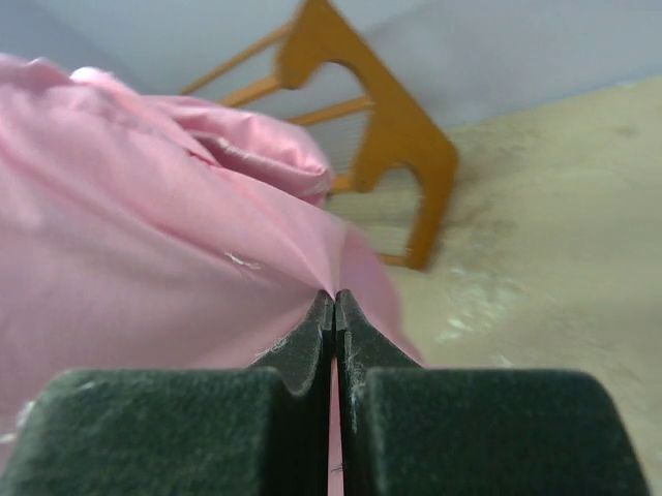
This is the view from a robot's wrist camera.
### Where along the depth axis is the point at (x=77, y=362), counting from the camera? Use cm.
16.8 cm

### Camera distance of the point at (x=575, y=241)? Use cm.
43.2 cm

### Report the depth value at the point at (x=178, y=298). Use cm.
17.9 cm

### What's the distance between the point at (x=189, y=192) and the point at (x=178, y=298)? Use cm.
4.7 cm

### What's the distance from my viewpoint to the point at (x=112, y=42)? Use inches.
27.6 in

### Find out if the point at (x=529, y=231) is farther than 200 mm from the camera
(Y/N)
Y

